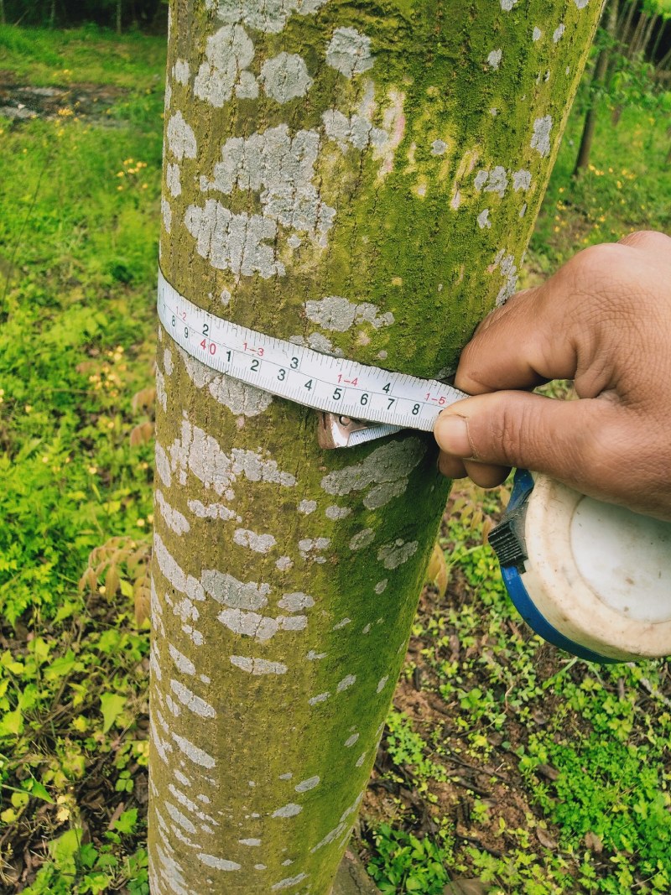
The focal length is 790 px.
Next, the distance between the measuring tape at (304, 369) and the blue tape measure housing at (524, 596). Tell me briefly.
Somewhere around 10.8 cm.
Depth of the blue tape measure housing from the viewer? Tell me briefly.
It's 26.5 cm away.
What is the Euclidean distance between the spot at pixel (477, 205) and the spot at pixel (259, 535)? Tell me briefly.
Roughly 12.6 cm.
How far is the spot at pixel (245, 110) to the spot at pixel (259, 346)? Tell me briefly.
Approximately 6.5 cm.
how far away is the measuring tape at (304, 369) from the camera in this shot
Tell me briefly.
I'd say 23.6 cm.
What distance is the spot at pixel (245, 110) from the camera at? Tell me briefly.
Maybe 20.8 cm.
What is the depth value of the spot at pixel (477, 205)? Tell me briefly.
Its depth is about 22.3 cm.
